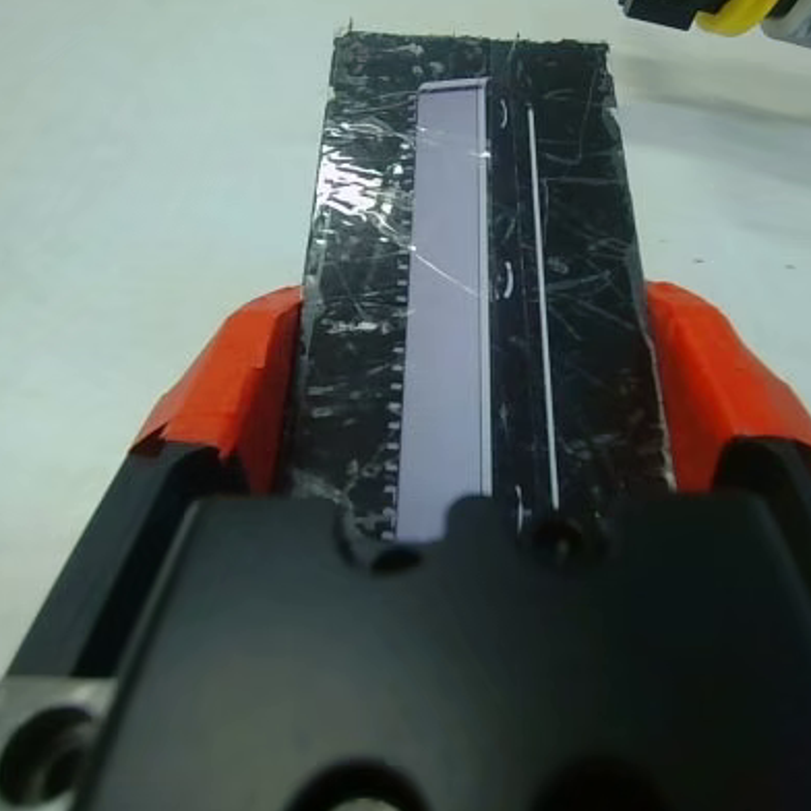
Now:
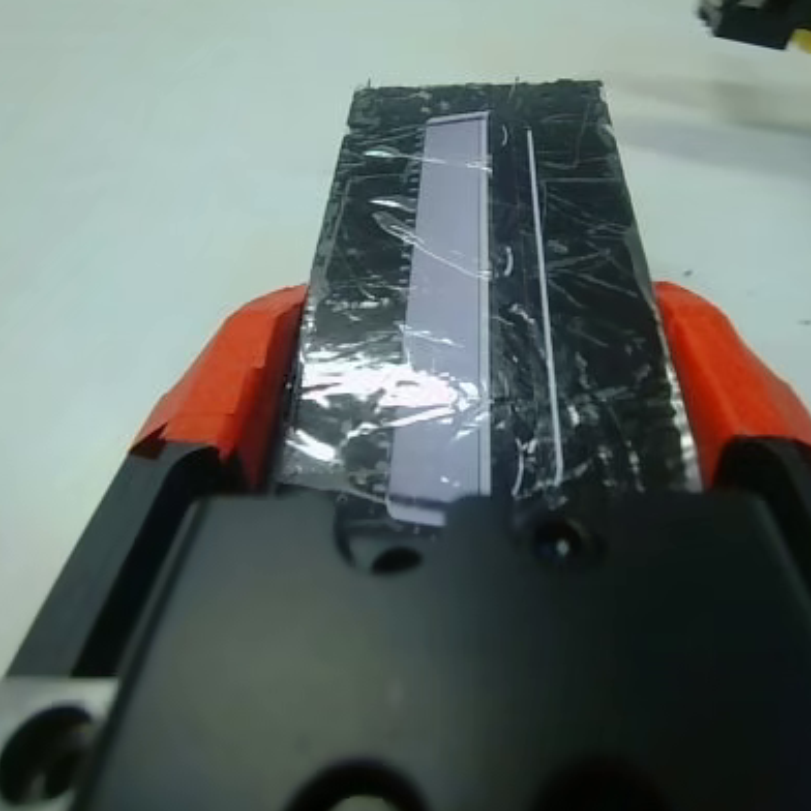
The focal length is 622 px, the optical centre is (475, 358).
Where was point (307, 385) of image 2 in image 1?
moved
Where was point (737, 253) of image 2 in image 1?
[657, 217]
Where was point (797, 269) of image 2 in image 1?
[705, 230]
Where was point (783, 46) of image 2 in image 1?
[686, 27]
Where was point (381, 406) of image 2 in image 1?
moved
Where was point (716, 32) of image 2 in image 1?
[629, 12]
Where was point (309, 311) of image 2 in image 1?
moved
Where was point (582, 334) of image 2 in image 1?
moved
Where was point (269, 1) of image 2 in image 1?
out of view
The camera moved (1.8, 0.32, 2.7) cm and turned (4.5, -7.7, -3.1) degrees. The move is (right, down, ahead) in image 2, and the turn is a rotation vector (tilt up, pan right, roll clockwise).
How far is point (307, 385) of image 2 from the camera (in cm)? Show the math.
Same point in image 1: it moved, so can't triangulate
Depth by eye ≈ 10.0 cm
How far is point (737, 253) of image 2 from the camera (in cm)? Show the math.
Same point in image 1: (657, 217)
Lens distortion: small
With the camera's turn undone = (657, 217) rotated by (-4.5, 7.7, 3.1) degrees = (755, 274)
Disparity in y = 274 − 253 = 21 px
Pixels from centre = 274 − 358 = -84 px
Depth = (focal length × move down − pixels from centre × move ahead) ÷ disparity = (622 × 0.32 − (-84) × 2.7) ÷ 21 = (199.04 − (-226.8)) ÷ 21 = 425.84 ÷ 21 = 20.3 cm
